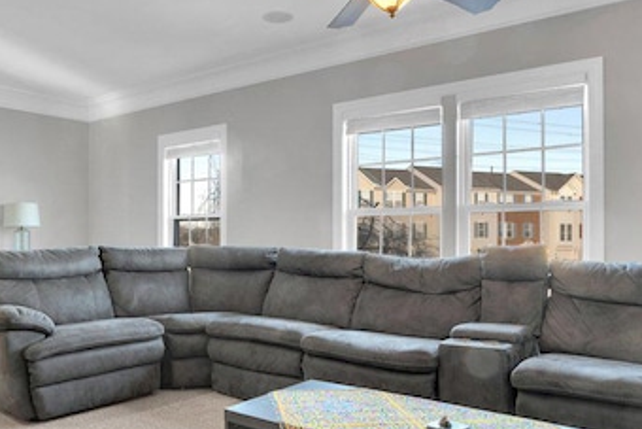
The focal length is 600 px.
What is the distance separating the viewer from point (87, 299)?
4180 millimetres

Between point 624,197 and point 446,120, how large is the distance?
1.33 m

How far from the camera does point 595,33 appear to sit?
166 inches

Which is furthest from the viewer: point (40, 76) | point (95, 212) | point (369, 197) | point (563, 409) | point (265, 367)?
point (95, 212)

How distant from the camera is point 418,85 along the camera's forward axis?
492 cm

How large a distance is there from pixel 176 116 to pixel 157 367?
3280 millimetres

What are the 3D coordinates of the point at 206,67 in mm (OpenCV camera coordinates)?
(-1150, -1446, 5955)

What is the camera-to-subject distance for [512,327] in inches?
133

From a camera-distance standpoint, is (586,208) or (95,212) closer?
(586,208)

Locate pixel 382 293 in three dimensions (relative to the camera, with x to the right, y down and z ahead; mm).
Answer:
(407, 555, 4173)

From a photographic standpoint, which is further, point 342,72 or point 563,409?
point 342,72

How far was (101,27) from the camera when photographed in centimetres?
490

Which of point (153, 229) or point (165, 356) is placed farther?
point (153, 229)

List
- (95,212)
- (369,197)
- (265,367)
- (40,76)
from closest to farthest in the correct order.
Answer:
(265,367) → (369,197) → (40,76) → (95,212)

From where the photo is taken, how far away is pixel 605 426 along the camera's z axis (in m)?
2.72

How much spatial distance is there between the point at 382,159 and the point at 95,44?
2.74 metres

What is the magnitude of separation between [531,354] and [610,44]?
2132 millimetres

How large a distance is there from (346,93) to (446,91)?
90 centimetres

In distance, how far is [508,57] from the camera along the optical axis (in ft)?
14.9

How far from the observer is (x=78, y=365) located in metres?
3.44

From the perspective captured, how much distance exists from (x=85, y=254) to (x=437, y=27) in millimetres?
3174

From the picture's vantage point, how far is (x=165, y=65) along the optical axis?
589cm

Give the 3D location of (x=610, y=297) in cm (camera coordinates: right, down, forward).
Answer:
(155, 46, 342)
